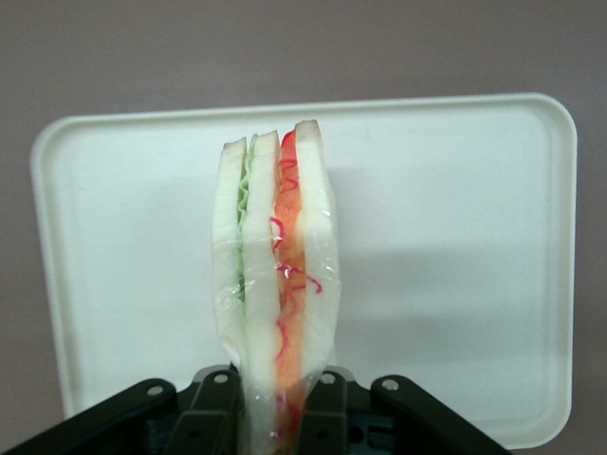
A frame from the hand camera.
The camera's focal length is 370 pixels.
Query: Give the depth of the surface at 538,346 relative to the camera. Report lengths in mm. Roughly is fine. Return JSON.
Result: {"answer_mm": 281}
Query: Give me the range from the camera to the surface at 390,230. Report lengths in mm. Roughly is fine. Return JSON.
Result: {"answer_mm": 268}
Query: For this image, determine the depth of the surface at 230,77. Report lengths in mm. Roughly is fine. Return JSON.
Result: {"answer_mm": 257}
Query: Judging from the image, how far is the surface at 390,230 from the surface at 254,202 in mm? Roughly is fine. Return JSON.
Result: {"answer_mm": 159}
